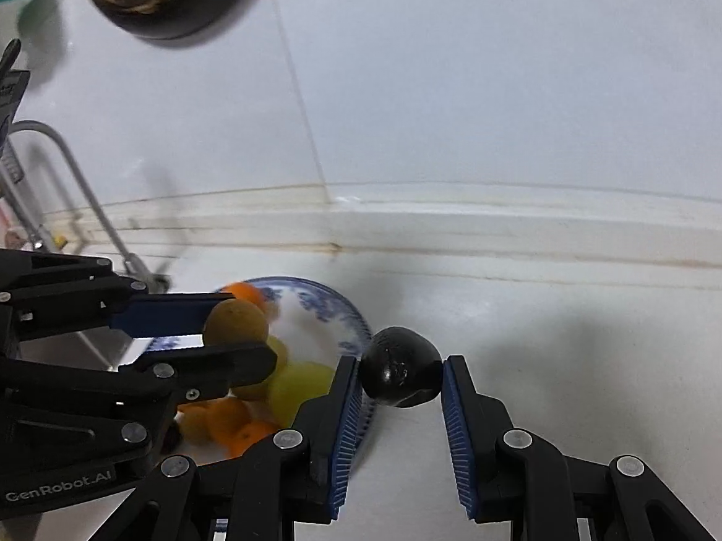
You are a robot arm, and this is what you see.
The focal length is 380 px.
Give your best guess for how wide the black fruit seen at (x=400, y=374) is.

Around 2.5 centimetres across.

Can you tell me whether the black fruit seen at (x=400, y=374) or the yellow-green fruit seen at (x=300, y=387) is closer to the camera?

That's the black fruit.

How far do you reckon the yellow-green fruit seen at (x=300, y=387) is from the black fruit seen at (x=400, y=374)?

Around 12.0 centimetres, point to point.

